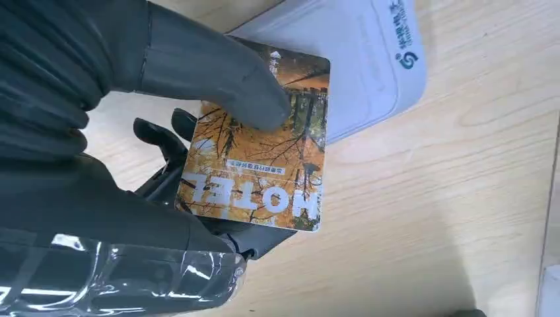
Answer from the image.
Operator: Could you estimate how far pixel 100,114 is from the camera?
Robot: 182 millimetres
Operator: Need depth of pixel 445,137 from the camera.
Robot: 205 millimetres
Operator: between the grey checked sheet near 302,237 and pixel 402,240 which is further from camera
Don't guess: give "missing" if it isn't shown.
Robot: missing
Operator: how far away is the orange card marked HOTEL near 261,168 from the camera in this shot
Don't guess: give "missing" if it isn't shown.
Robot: 115 millimetres
